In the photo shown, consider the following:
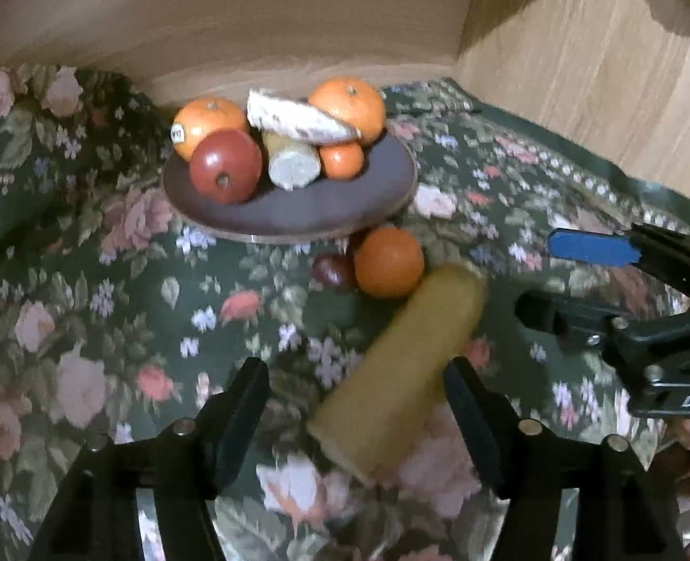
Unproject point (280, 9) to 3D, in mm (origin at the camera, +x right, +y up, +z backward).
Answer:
(-74, 294, -253)

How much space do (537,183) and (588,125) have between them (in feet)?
0.43

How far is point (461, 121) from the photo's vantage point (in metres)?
0.35

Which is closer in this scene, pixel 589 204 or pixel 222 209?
pixel 222 209

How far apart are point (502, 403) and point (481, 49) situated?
0.49 meters

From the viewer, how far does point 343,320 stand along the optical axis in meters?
0.16

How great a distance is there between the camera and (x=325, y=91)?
0.734 ft

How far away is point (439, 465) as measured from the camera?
0.12m

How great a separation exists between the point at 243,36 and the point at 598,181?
17.59 inches

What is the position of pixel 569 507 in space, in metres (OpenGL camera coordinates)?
(0.107, -0.110, -0.097)

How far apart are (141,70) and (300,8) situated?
7.27 inches

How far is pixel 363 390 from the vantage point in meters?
0.11

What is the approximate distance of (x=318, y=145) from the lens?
8.54 inches

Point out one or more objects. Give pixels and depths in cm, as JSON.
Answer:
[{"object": "peeled pale segment", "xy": [300, 120], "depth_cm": 18.8}, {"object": "dark green floral cloth", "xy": [95, 309], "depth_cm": 15.2}, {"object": "long yellow cylindrical fruit", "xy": [400, 372], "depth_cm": 11.5}, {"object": "red apple", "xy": [225, 166], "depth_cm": 17.7}]

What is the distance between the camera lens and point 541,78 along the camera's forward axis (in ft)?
0.99

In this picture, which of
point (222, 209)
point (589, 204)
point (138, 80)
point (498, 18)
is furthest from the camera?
point (498, 18)

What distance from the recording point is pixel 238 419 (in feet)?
0.26

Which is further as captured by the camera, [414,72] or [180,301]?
[414,72]
